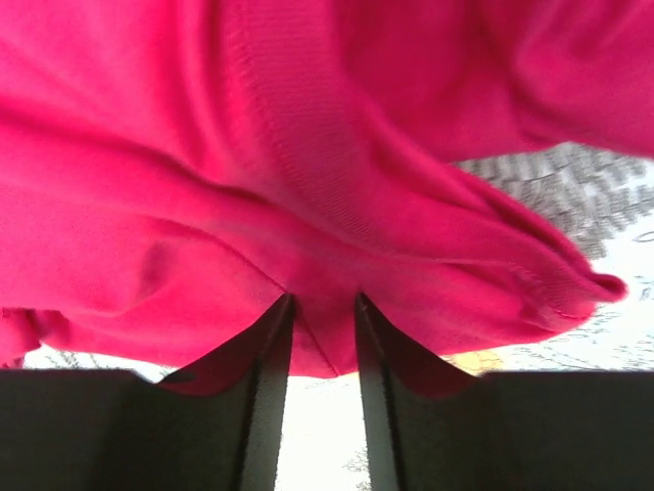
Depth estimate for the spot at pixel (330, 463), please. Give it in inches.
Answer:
Maybe 8.8 in.
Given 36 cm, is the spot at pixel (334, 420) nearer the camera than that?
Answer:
Yes
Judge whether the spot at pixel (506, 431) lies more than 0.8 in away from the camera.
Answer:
Yes
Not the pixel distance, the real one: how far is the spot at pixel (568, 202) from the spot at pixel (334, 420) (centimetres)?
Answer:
Looks like 14.5 cm.
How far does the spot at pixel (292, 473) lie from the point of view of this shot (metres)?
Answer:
0.239 m or so.
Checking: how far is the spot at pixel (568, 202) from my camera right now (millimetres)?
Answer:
113 mm or so.
